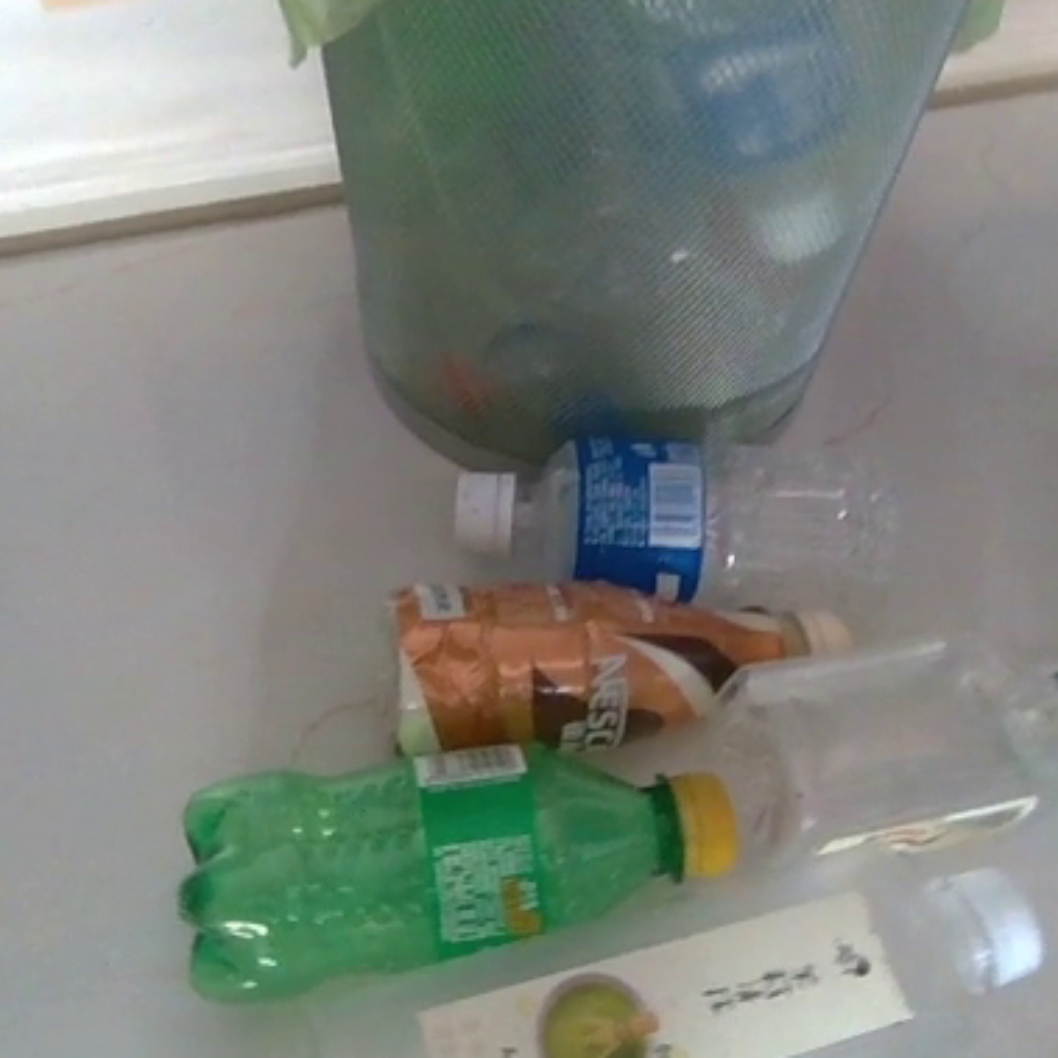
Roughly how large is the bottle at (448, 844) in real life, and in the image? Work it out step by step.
Actual span ≈ 15.7 cm
Endpoints: (180, 907), (716, 783)
Span in the image = √((716 − 180)² + (907 − 783)²) = 550 px
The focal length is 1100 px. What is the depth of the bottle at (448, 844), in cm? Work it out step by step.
Distance from the camera = focal length × actual span / span in the image = 1100 × 15.7 / 550 = 31.4 cm
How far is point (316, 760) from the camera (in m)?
0.376
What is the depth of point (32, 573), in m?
0.426
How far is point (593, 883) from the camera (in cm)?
30.3
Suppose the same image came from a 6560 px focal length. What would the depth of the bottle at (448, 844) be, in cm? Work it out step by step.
Distance from the camera = focal length × actual span / span in the image = 6560 × 15.7 / 550 = 187.3 cm
